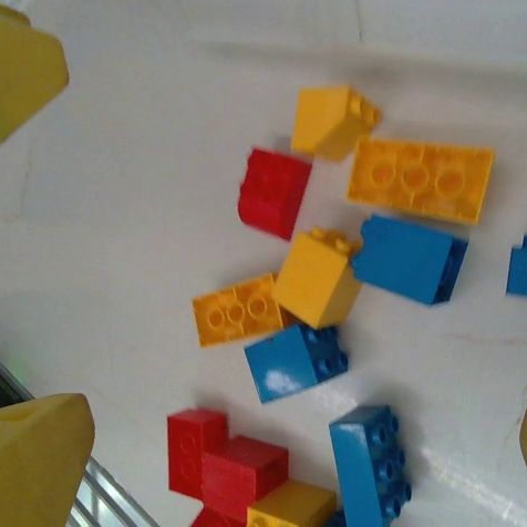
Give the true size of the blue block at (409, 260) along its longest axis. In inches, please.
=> 2 inches
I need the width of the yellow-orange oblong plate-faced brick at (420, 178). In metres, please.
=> 0.03 metres
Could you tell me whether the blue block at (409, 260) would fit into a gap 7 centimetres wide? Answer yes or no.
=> yes
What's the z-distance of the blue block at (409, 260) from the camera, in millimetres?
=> 188 millimetres
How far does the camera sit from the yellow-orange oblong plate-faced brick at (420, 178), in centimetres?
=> 20 centimetres
